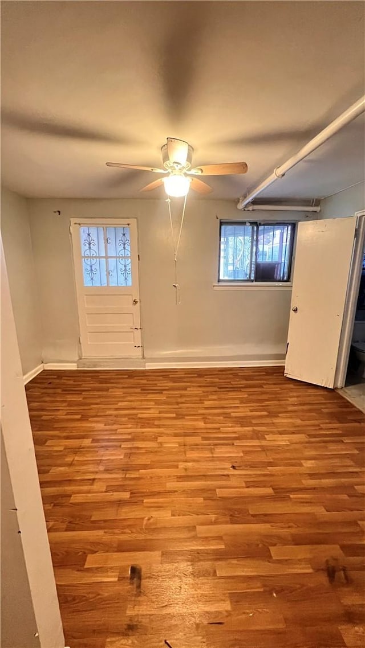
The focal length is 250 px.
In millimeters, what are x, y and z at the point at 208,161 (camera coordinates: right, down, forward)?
(221, -1385, 2113)

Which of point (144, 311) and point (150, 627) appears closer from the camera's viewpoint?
point (150, 627)

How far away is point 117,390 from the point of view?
10.2 feet

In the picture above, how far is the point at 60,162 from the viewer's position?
7.00 feet

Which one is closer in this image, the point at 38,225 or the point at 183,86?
the point at 183,86

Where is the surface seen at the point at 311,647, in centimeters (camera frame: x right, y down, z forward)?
(52, 131, 101)

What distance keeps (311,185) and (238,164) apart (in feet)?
5.71

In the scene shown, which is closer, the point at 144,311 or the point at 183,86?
the point at 183,86

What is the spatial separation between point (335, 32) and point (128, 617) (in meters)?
2.54

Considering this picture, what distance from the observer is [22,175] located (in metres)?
2.48

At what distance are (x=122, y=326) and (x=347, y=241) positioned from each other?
9.91 ft

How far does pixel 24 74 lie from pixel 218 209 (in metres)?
2.64

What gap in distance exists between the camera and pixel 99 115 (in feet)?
4.82

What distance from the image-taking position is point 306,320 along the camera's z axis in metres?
3.18

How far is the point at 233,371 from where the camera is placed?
368 cm

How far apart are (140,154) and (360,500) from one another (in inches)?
116

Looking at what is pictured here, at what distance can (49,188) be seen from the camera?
2.90 metres

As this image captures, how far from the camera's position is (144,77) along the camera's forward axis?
1173mm

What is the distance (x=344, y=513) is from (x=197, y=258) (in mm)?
3031

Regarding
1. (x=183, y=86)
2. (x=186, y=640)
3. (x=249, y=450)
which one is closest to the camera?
(x=186, y=640)

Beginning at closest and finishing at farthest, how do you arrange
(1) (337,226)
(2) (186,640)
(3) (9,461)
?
(3) (9,461) < (2) (186,640) < (1) (337,226)

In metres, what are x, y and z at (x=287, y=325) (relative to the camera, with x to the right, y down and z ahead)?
(1.62, 0.03, 3.84)

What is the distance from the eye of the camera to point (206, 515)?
152cm
